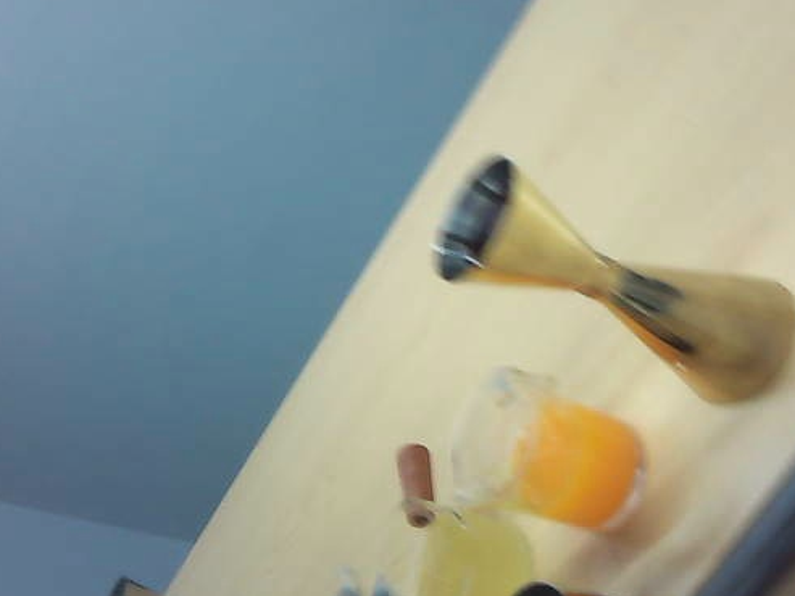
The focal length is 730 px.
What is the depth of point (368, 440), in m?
0.573
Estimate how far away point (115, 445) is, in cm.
237.5
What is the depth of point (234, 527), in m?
0.825
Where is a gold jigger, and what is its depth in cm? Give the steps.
Pixel: (723, 329)
Edge pixels: (453, 208), (784, 361)
Size in pixels = √((784 − 453)² + (361 − 208)²) = 365 px
Actual size ≈ 13.0 cm
Distance = focal length × actual size / size in pixels = 730 × 13.0 / 365 = 26.0 cm
